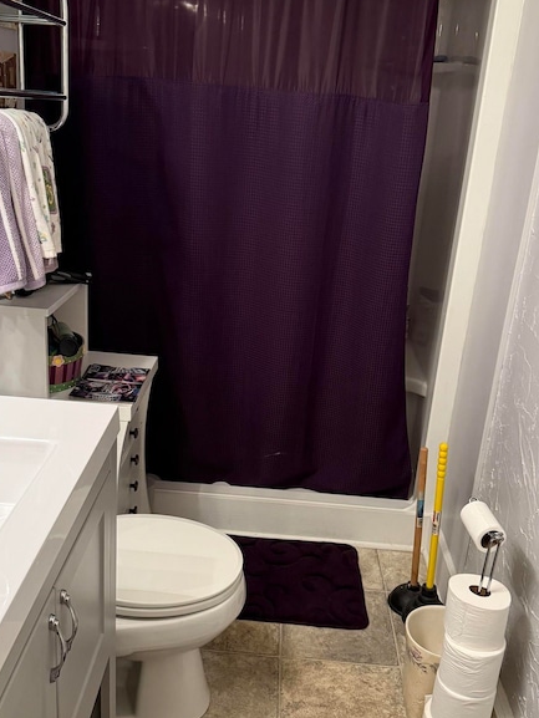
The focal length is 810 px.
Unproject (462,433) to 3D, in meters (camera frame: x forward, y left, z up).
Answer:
(2.39, -0.57, -0.22)

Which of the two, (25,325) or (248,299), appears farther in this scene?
(248,299)

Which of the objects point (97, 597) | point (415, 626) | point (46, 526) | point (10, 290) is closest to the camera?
point (46, 526)

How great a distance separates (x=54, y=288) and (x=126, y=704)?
1.07m

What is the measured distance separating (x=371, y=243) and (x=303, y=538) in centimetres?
103

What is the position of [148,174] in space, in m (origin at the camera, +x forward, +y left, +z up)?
(2.39, 0.36, 0.54)

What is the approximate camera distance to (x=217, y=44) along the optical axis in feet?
7.43

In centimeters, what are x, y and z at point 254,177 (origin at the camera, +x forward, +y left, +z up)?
(238, 4, 53)

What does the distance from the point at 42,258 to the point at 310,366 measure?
3.34 feet

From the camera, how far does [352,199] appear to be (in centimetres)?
239

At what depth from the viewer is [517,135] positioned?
210 centimetres

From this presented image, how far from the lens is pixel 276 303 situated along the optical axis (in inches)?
98.1

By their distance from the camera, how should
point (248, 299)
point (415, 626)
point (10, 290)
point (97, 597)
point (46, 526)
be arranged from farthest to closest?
point (248, 299) → point (415, 626) → point (10, 290) → point (97, 597) → point (46, 526)

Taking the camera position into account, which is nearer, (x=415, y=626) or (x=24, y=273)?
(x=24, y=273)

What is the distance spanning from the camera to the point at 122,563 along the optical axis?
1825 millimetres

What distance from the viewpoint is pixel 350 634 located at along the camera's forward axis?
2312 millimetres

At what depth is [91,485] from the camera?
1.27m

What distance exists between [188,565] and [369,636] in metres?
0.74

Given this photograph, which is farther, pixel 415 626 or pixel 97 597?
pixel 415 626

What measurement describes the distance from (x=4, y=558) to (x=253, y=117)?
1.65m

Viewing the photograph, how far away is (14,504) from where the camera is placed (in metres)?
1.23

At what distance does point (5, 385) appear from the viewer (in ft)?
6.62

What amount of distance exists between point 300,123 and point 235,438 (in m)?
1.02
